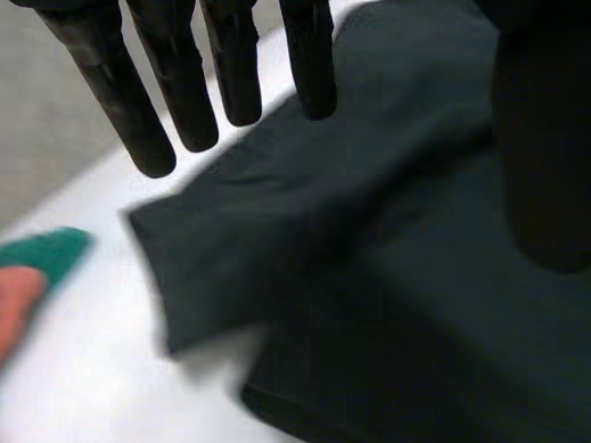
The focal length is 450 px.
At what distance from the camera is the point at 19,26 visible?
0.625 m

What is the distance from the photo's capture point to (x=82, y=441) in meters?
0.283

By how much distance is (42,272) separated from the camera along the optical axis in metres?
0.430

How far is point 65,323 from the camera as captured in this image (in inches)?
15.07

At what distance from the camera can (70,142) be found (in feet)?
2.297

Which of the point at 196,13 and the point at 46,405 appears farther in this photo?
the point at 196,13

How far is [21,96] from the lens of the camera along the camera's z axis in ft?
2.137

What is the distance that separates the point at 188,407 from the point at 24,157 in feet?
1.869

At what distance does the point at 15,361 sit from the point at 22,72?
1.470ft

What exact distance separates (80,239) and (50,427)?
0.203 metres

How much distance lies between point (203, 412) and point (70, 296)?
21.7cm

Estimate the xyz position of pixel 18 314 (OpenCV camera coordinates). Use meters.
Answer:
(-0.239, 0.081, 0.390)

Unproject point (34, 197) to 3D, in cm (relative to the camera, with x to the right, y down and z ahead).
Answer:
(-40.3, -3.7, 70.2)

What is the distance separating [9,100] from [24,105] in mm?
18

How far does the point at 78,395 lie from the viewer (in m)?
0.310

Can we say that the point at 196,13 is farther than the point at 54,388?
Yes

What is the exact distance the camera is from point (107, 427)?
28.2cm

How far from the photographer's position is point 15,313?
38.7 cm

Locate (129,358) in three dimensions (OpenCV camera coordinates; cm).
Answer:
(-11.7, 9.6, 31.5)

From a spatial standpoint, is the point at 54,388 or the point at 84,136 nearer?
the point at 54,388

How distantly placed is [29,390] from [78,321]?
2.38 inches
